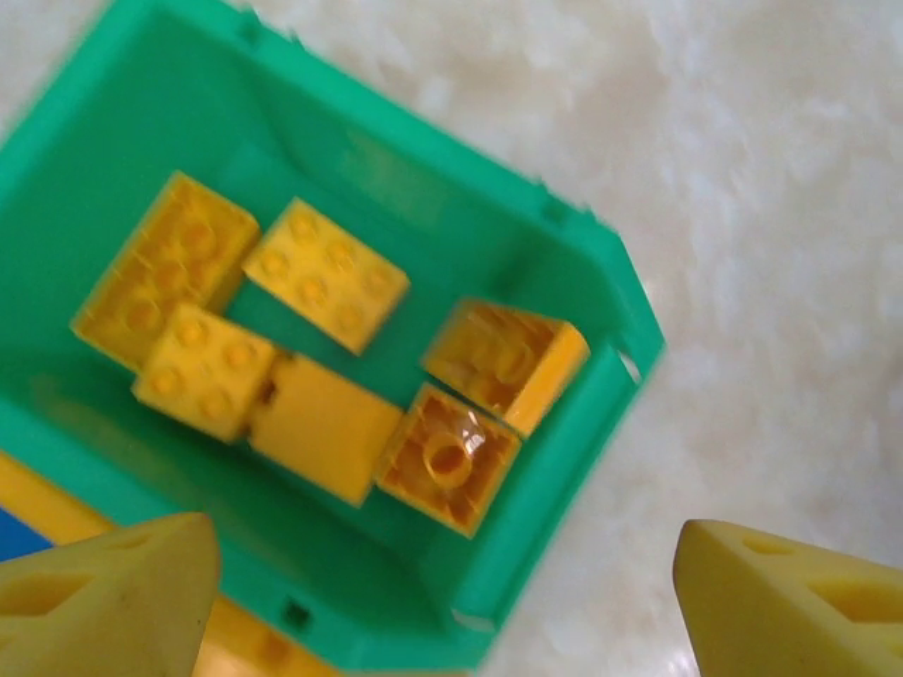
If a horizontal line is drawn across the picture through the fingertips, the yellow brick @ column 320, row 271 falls above it.
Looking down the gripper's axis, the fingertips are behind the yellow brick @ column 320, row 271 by 11 cm.
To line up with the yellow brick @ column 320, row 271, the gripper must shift left.
